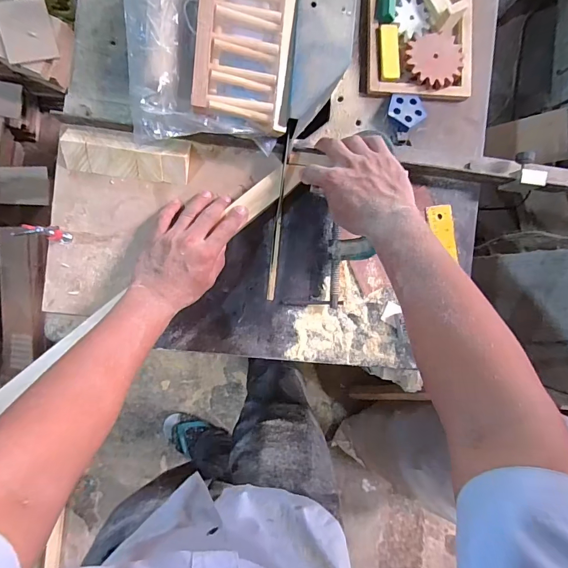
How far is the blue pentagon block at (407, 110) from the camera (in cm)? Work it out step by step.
Opposite edges: (387, 113), (426, 113)
Actual size ≈ 5.8 cm
Size in the image = 426 − 387 = 39 px
Focal length ≈ 390 px
Depth = focal length × actual size / size in the image = 390 × 5.8 / 39 = 58.0 cm
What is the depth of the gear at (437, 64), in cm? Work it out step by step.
Opposite edges: (405, 61), (463, 61)
Actual size ≈ 8.4 cm
Size in the image = 463 − 405 = 58 px
Depth = focal length × actual size / size in the image = 390 × 8.4 / 58 = 56.5 cm
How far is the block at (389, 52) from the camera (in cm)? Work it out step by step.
Opposite edges: (388, 24), (390, 81)
Actual size ≈ 8.3 cm
Size in the image = √((390 − 388)² + (81 − 24)²) = 57 px
Depth = focal length × actual size / size in the image = 390 × 8.3 / 57 = 56.8 cm
